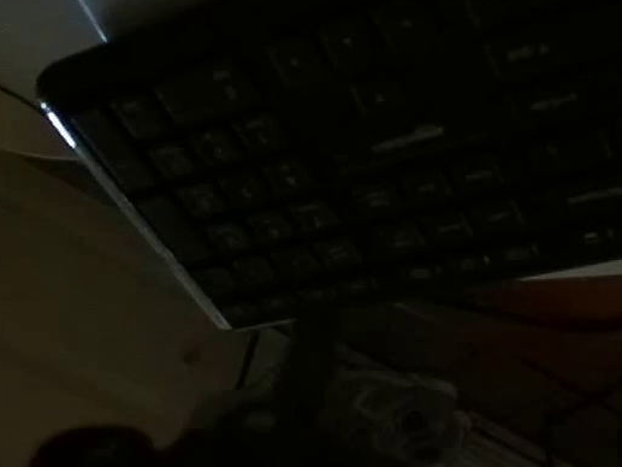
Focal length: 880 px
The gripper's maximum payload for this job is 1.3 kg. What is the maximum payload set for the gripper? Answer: The maximum payload is 1.3 kg.
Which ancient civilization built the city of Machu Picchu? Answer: The Inca civilization built Machu Picchu.
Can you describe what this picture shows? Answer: It is a very dim, tilted view of a black keyboard, with a brownish surface at the left and some unclear, shadowy items along the bottom.
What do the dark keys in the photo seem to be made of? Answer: They seem to be made of plastic.
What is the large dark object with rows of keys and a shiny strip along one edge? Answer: It is a computer keyboard.
Could you figure out which of pixel [605, 232] and pixel [113, 250] is farther away? Return JSON. Answer: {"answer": "pixel [113, 250]"}
